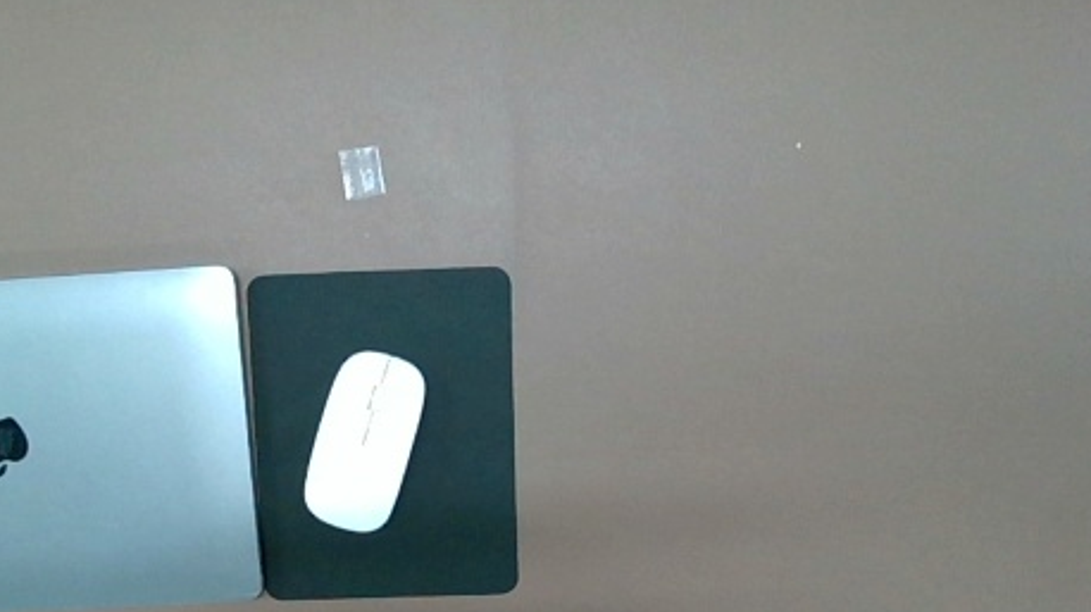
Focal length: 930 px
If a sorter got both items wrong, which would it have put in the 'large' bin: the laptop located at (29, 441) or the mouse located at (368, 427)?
the mouse
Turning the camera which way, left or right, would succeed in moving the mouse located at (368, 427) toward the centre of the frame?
left
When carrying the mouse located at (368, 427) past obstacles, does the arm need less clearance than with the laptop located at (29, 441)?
yes
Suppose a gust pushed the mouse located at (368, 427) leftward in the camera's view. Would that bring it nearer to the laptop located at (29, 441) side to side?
yes
